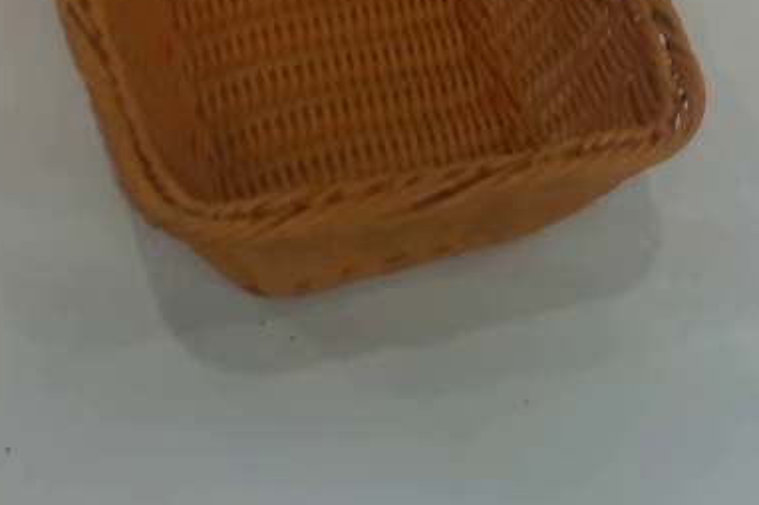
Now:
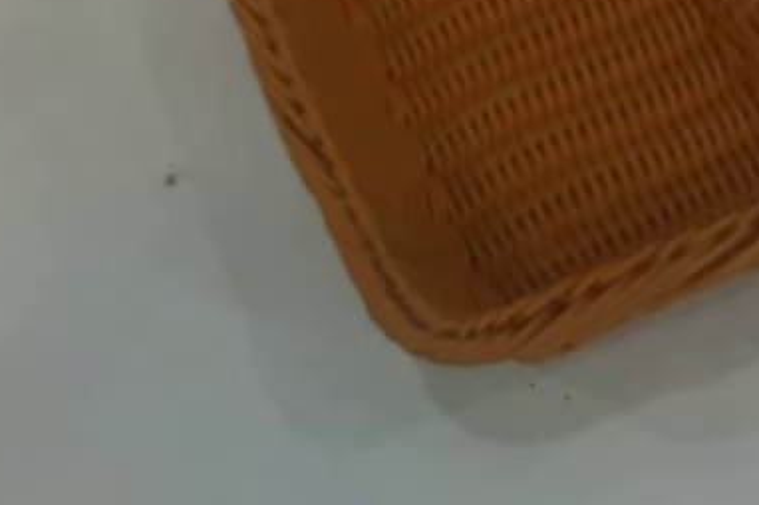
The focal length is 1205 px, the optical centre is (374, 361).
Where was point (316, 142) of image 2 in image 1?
[97, 35]
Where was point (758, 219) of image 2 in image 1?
[483, 168]
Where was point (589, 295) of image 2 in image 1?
[328, 202]
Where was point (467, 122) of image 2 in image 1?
[242, 80]
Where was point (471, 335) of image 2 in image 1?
[216, 217]
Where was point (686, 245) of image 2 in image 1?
[420, 177]
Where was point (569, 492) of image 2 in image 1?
[280, 421]
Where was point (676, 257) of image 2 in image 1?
[410, 185]
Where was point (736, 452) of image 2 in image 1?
[435, 406]
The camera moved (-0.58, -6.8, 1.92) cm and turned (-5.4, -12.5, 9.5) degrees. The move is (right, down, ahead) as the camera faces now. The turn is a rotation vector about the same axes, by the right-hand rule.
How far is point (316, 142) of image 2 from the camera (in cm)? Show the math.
Same point in image 1: (97, 35)
Lens distortion: small
Without the rotation = (97, 35) rotated by (5.4, 12.5, -9.5) degrees = (301, -49)
Parallax in y = -49 - 142 = -191 px
Pixels from centre = -49 - 361 = -410 px
Depth = (focal length · move down - pixels from centre · move ahead) / parallax = (1205 · (-6.8) - (-410) · 1.92) / (-191) = (-8194 - (-787.2)) / (-191) = -7406.8 / (-191) = 38.8 cm
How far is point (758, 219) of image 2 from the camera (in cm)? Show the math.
Same point in image 1: (483, 168)
Lens distortion: small
Without the rotation = (483, 168) rotated by (5.4, 12.5, -9.5) degrees = (716, -1)
Parallax in y = -1 - 219 = -220 px
Pixels from centre = -1 - 361 = -362 px
Depth = (focal length · move down - pixels from centre · move ahead) / parallax = (1205 · (-6.8) - (-362) · 1.92) / (-220) = (-8194 - (-695.04)) / (-220) = -7498.96 / (-220) = 34.1 cm
